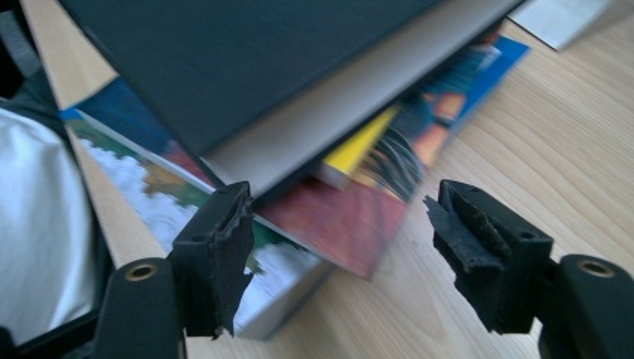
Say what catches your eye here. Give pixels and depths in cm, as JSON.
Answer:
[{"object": "white sheet", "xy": [561, 18], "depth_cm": 28.0}, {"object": "black book", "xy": [247, 60], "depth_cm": 13.6}, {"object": "picture book", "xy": [150, 180], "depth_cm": 16.1}]

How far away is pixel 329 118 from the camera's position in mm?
137

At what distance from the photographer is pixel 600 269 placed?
0.202ft

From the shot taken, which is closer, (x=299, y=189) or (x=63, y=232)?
(x=299, y=189)

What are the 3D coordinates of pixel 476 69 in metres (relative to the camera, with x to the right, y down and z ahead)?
(0.085, -0.058, 0.171)

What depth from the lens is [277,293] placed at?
128mm

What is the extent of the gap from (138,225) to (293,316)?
99 millimetres

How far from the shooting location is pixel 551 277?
0.219 feet

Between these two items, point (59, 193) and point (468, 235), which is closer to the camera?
point (468, 235)

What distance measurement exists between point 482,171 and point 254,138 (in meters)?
0.147

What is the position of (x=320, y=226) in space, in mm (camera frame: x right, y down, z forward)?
(2, 19, 129)

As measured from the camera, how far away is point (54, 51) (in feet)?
0.852

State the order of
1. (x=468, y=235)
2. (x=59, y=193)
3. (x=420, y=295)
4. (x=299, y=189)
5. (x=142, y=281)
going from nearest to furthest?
(x=142, y=281) → (x=468, y=235) → (x=299, y=189) → (x=420, y=295) → (x=59, y=193)

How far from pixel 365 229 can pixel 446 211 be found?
0.130ft

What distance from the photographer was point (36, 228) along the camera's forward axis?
0.195 meters

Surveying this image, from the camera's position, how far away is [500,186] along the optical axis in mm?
196

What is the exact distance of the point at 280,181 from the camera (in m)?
0.126

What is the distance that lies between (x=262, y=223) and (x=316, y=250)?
0.086 feet
